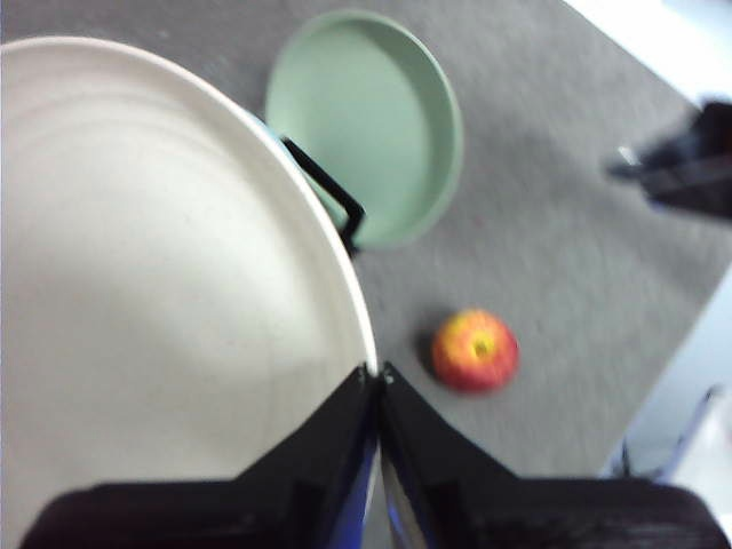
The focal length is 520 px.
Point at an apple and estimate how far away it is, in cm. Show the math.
Position in the image: (474, 345)
Endpoints: (432, 355), (517, 345)
Span in the image = sqrt((517 - 432)**2 + (355 - 345)**2) = 86 px
Real span ~ 7.1 cm
Distance = focal length * real span / span in the image = 520 * 7.1 / 86 = 42.9 cm
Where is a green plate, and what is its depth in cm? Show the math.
Position in the image: (359, 94)
Endpoints: (304, 27), (440, 212)
Span in the image = sqrt((440 - 304)**2 + (212 - 27)**2) = 230 px
Real span ~ 18.3 cm
Distance = focal length * real span / span in the image = 520 * 18.3 / 230 = 41.4 cm
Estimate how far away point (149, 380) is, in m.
0.167
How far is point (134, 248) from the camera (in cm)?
16.0
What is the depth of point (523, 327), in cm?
52.0
